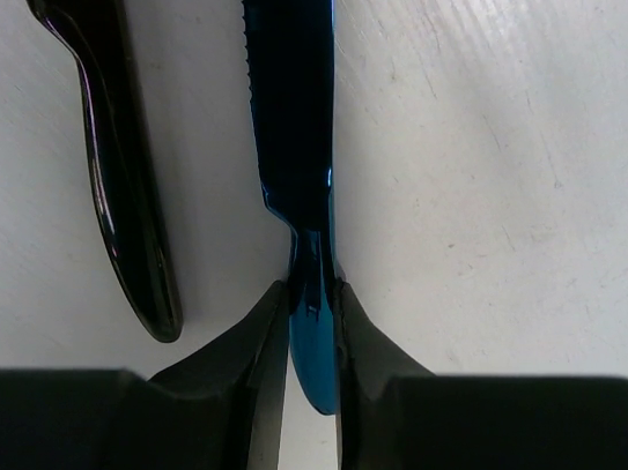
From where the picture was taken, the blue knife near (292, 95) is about 11cm away.
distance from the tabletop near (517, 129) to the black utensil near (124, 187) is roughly 10cm
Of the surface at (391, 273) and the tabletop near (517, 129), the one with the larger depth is the surface at (391, 273).
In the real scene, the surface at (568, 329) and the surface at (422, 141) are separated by 10cm, point to point.
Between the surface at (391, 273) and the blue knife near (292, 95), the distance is 7cm.
